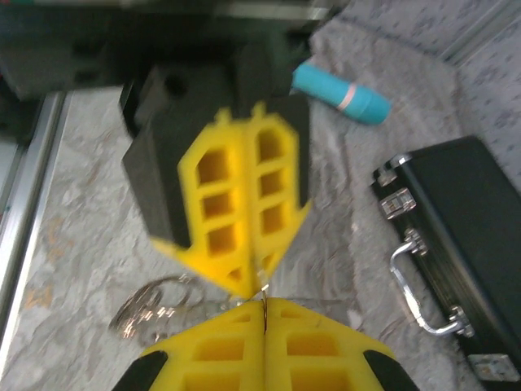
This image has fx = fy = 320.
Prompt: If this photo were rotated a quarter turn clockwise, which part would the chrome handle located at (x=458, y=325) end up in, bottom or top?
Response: bottom

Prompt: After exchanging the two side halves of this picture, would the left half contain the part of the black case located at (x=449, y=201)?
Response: yes

